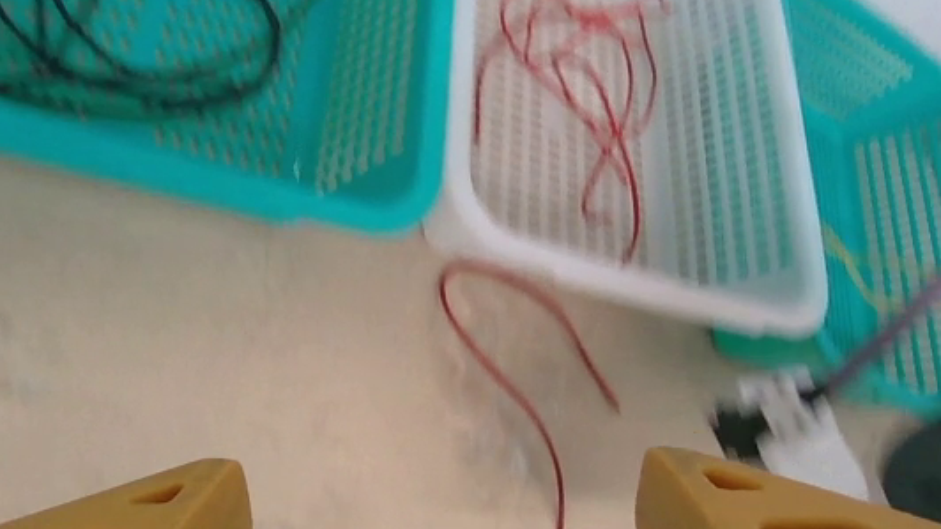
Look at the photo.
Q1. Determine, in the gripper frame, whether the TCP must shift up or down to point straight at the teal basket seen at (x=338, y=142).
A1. down

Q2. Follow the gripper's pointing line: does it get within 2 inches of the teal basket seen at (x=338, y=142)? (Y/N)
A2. N

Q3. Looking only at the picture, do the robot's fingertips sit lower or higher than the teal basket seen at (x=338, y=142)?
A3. lower

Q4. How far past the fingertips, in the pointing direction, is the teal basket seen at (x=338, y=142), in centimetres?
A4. ~28.3 centimetres

